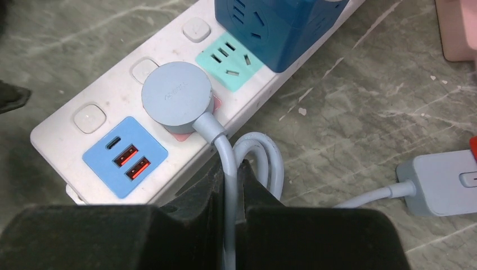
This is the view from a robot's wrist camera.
Input: I need to know whether the round grey-blue plug is too wide for fingers that open to 8.3 cm. Is it? (yes/no)
Output: No
Input: Which direction, right or left, would a robot push the round grey-blue plug to get it to the white power strip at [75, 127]?
Output: Left
